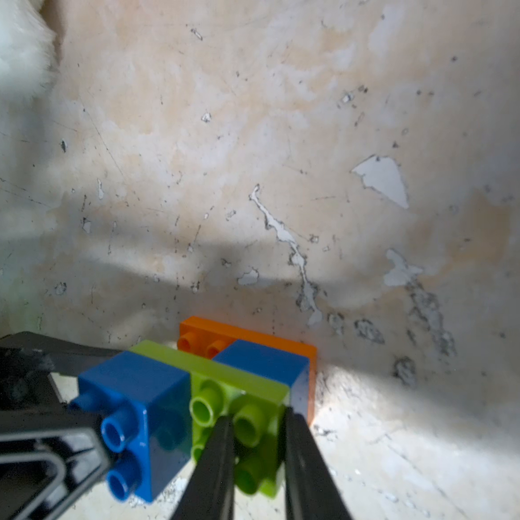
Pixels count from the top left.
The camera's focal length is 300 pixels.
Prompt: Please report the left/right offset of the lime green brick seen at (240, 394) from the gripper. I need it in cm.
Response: Left: 0.3 centimetres.

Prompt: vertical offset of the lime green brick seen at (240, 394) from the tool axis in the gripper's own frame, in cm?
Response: Up: 1.7 centimetres.

